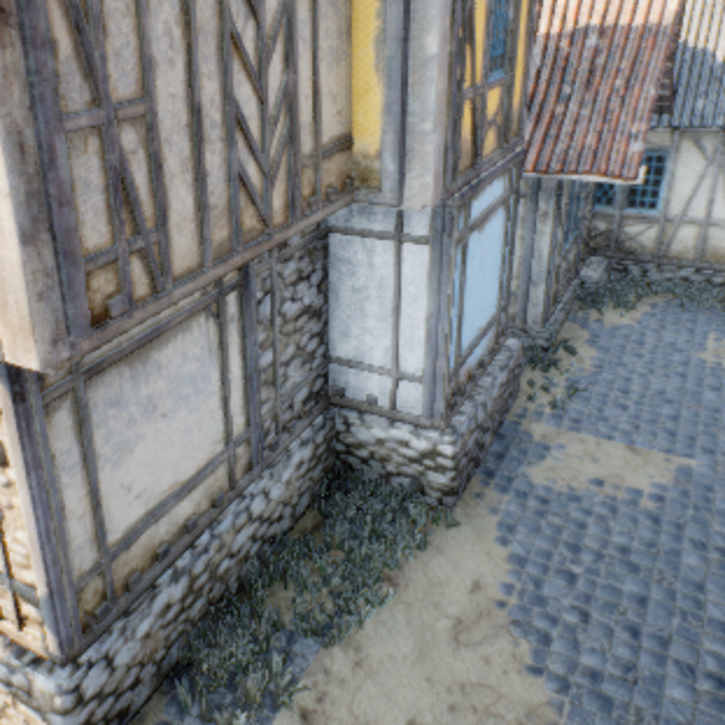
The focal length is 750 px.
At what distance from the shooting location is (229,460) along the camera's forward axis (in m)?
8.03

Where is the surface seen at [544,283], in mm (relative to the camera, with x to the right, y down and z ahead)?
(3032, -1438, 13490)

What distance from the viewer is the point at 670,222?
16.7 meters

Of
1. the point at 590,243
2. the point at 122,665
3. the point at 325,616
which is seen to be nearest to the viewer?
the point at 122,665

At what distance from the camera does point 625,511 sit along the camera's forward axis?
10092mm

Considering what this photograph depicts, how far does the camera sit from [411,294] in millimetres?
9087

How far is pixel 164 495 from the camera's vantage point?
7.05 meters

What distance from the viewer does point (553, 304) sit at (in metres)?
14.6

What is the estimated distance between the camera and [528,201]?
1290 cm

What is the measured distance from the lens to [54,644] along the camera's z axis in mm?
6118

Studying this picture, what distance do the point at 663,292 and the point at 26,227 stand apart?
14880 millimetres

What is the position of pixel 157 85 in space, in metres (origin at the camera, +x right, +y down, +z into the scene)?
(-1.43, -1.93, 4.87)

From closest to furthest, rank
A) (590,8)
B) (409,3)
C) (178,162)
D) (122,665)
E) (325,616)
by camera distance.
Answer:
(178,162) → (122,665) → (409,3) → (325,616) → (590,8)

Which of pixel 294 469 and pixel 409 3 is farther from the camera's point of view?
pixel 294 469

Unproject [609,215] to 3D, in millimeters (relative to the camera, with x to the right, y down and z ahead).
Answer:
(5238, -3292, 17090)

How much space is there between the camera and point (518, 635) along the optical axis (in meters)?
8.20

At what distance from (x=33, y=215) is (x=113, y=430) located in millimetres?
2445

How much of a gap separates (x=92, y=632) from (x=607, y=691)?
15.7 feet

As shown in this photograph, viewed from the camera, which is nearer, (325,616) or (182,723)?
(182,723)

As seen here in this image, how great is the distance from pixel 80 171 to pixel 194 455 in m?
3.69

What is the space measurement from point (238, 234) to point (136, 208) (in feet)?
4.46

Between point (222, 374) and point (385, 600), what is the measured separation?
120 inches

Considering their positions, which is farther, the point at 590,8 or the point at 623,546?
the point at 590,8
